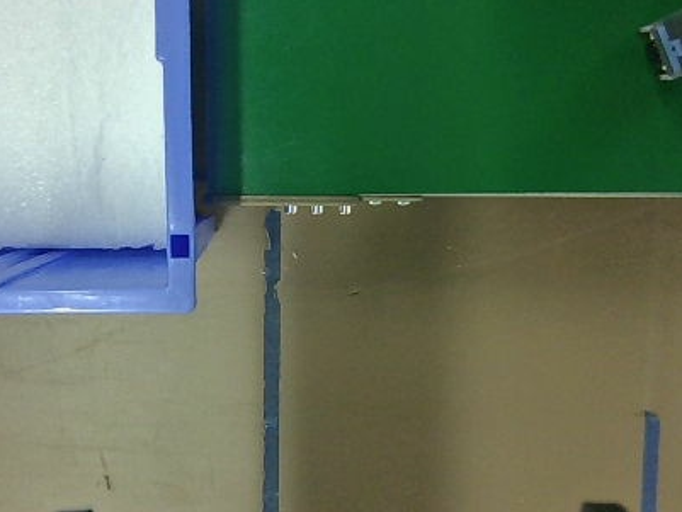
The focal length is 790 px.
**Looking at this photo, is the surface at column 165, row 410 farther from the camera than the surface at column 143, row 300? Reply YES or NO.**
YES

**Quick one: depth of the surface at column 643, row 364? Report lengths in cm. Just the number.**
51.1

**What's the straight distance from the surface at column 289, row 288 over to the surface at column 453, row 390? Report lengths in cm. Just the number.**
12.0

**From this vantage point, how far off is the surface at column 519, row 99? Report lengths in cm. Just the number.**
41.0

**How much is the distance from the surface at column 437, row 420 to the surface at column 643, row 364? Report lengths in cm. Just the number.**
13.3

